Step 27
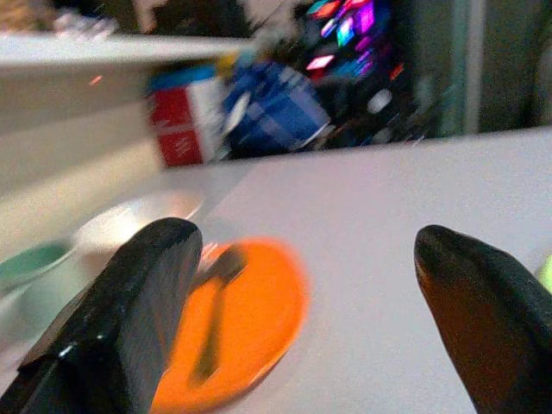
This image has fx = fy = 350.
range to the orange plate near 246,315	331 millimetres
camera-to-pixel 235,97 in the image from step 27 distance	948 millimetres
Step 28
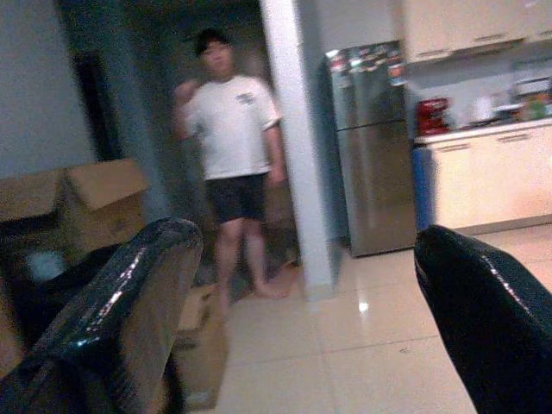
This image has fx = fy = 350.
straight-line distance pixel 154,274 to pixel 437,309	70 millimetres
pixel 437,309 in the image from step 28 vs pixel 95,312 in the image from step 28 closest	pixel 95,312 in the image from step 28
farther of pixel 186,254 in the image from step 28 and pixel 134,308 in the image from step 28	pixel 186,254 in the image from step 28
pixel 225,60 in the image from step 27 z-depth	1001 millimetres
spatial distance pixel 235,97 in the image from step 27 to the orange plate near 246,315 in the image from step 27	739 millimetres
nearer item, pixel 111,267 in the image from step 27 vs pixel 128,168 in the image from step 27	pixel 111,267 in the image from step 27
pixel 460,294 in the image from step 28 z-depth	80 millimetres
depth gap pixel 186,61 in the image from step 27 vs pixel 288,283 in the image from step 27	612 millimetres
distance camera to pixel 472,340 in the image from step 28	75 millimetres
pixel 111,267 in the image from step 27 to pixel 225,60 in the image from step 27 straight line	1034 millimetres
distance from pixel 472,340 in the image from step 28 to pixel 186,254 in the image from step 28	69 millimetres
